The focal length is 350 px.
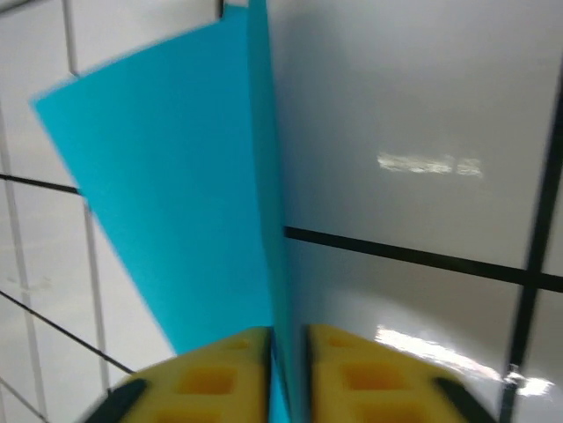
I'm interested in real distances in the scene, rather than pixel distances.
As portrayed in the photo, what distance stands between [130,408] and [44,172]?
0.204 meters

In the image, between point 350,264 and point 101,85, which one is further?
point 350,264

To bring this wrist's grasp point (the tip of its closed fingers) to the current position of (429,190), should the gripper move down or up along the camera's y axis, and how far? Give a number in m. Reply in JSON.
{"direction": "up", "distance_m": 0.041}

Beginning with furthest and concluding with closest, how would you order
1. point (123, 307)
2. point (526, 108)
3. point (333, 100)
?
point (123, 307), point (333, 100), point (526, 108)

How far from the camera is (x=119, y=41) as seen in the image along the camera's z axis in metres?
0.152

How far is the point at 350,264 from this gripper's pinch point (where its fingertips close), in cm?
3.3

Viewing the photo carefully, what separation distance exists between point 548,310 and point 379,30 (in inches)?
3.28

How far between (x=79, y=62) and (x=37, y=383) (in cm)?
25.8

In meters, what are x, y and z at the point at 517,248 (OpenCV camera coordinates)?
(0.059, 0.008, 0.085)

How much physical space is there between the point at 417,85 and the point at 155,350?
170 mm

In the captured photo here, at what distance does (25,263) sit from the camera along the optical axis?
0.250m

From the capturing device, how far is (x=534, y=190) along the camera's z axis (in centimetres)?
8.1

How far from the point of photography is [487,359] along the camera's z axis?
9.4cm

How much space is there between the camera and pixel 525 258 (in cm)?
8.5

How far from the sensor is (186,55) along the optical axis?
89mm

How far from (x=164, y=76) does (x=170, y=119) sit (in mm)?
11

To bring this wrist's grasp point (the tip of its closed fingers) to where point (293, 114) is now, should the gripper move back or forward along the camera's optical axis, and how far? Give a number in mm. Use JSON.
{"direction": "forward", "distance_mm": 19}

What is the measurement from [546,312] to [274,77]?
0.100m

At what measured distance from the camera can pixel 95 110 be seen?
0.092 metres

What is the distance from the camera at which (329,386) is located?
0.199 ft

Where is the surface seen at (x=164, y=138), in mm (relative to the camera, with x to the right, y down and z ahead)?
(-31, -21, 94)

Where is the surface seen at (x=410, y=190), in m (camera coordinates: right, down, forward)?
(0.036, -0.007, 0.097)

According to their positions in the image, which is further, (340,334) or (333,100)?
(333,100)

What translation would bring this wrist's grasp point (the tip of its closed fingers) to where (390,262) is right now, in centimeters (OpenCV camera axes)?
(3.0, -2.0, 1.0)

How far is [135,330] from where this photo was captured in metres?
0.186

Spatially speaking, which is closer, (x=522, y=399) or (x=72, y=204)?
(x=522, y=399)

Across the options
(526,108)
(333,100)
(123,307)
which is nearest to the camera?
(526,108)
